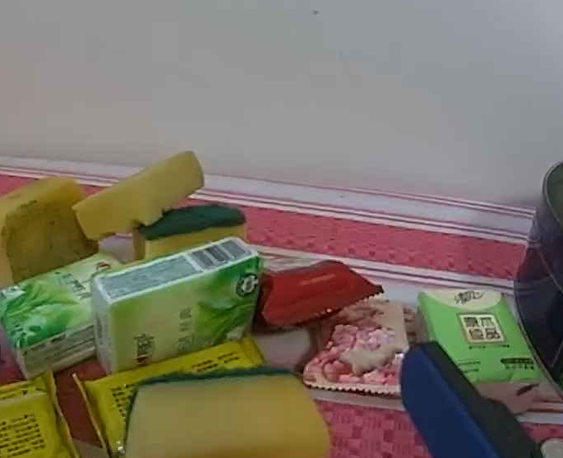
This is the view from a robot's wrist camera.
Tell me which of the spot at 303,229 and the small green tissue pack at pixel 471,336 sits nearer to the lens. the small green tissue pack at pixel 471,336
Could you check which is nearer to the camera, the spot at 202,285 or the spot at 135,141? the spot at 202,285
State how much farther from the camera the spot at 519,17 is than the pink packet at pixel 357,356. about 10.2 cm
